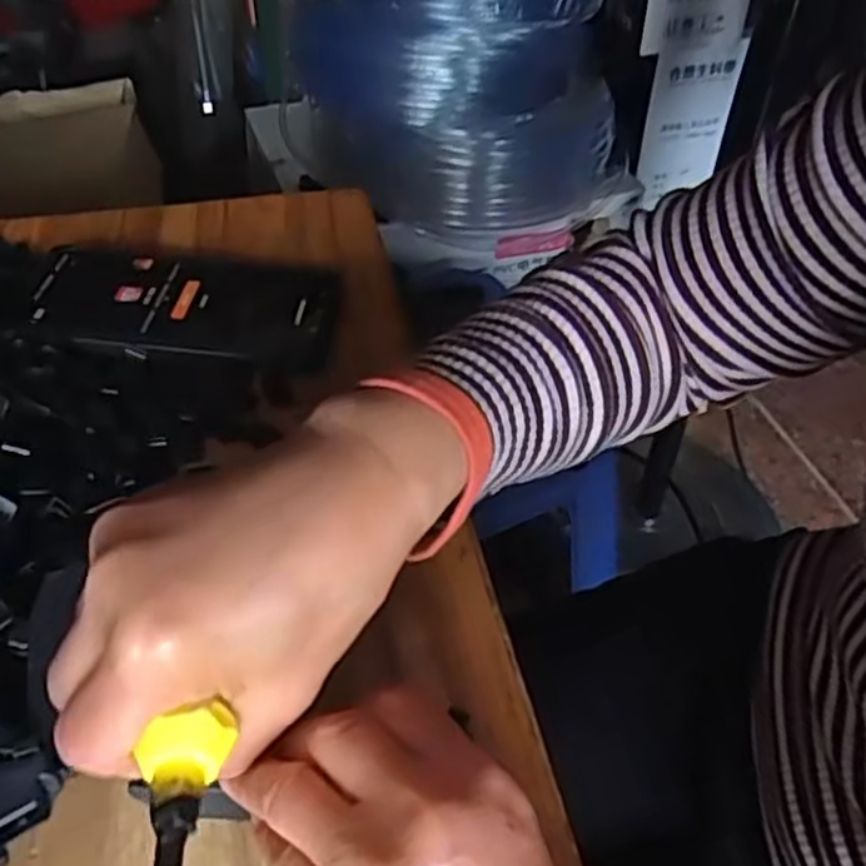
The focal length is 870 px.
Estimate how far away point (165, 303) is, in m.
0.461
